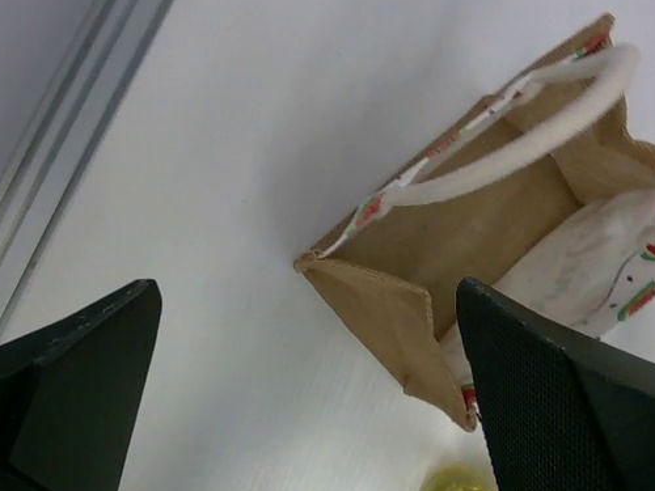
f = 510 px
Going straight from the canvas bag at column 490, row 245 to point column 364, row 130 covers 14.1 cm.
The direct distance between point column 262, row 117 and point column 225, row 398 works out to 23.5 cm.
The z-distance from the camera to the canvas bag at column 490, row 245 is 42.1 cm.
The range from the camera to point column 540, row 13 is 45.4 cm.
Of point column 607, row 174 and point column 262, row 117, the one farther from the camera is point column 262, row 117.
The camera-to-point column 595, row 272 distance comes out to 32.7 cm.
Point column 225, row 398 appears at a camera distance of 40.8 cm.
